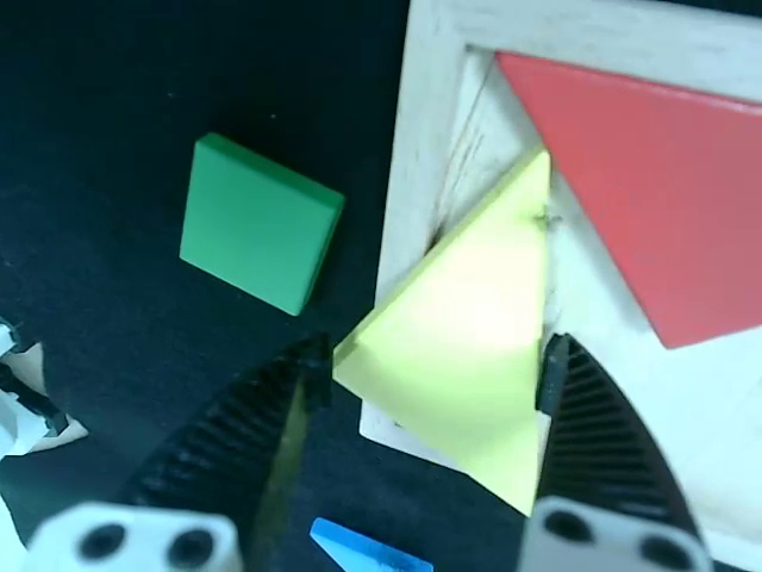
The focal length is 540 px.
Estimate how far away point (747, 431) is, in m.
0.131
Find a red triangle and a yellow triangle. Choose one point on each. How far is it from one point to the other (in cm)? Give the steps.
Red triangle: at (655, 203), depth ≈ 10.2 cm
Yellow triangle: at (464, 335), depth ≈ 13.0 cm
Offset in the image plane ≈ 4.1 cm
Depth offset = 13.0 − 10.2 = 2.8 cm
Total distance = √(offset in the image plane² + depth offset²) = √(4.1² + 2.8²) = 5.0 cm
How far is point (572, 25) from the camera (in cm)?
8.9
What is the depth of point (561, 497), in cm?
8.1
